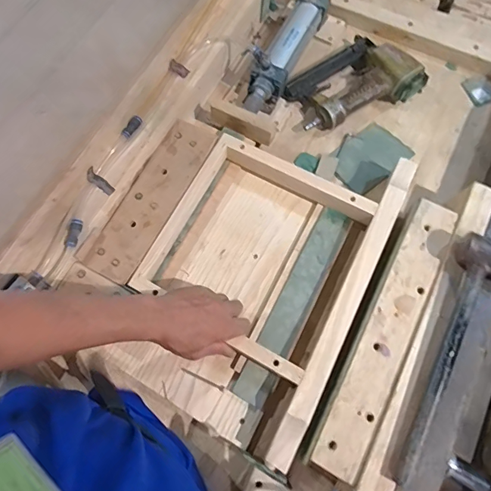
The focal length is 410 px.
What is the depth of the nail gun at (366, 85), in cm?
73.9
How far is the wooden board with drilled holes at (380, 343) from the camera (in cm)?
54.5
